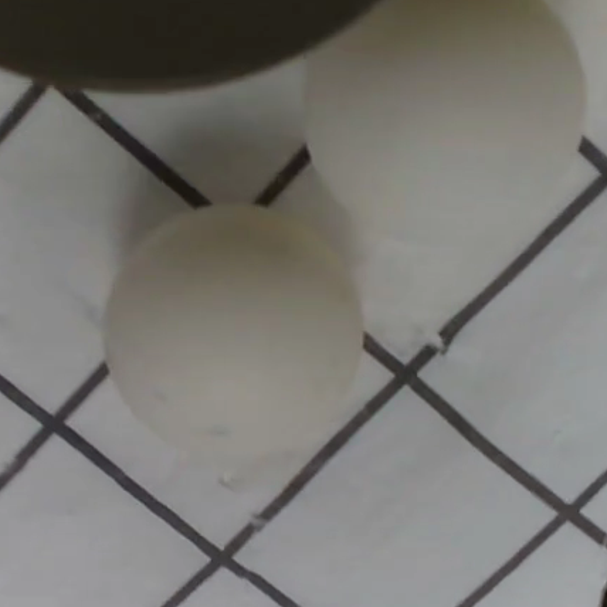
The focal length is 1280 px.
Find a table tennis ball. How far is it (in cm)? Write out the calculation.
Location: (234, 318)
Edges: (105, 333), (362, 333)
Apparent size = 362 − 105 = 257 px
Physical size ≈ 4.0 cm
Distance = focal length × physical size / apparent size = 1280 × 4.0 / 257 = 19.9 cm
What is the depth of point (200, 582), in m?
0.235
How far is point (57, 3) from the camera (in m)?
0.118
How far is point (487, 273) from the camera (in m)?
0.215
